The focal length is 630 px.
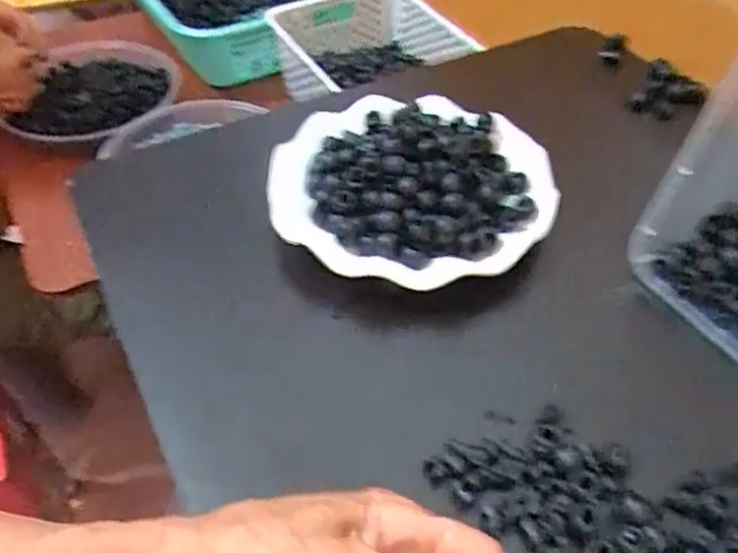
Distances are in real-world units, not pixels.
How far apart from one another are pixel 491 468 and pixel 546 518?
3.3cm

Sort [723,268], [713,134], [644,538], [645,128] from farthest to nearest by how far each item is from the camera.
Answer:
1. [645,128]
2. [723,268]
3. [713,134]
4. [644,538]

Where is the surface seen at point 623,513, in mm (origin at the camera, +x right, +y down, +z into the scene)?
(116, 108, 284)

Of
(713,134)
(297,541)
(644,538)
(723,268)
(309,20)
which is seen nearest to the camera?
(297,541)

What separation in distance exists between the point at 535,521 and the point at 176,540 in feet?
0.502

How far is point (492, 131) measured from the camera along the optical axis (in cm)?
45.4

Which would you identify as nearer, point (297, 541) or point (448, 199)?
point (297, 541)

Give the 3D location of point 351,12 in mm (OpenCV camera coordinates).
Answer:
(-25, -377, 903)

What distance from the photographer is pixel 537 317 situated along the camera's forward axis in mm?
395

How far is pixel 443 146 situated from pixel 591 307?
140mm

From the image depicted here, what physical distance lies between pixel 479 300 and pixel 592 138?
0.268 m

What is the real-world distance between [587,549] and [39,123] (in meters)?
0.822

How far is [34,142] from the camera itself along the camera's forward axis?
814 mm

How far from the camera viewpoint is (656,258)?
38.3cm

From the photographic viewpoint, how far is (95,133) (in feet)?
2.678

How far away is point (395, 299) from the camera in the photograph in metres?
0.380

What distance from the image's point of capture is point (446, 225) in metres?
0.379

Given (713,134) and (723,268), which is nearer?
(713,134)

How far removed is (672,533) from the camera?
279 mm

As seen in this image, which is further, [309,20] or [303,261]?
[309,20]

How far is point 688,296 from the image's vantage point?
0.368 meters

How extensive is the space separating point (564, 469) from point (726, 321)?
14.1cm

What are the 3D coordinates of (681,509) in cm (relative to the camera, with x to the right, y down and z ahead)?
(14.4, 10.8, 28.8)
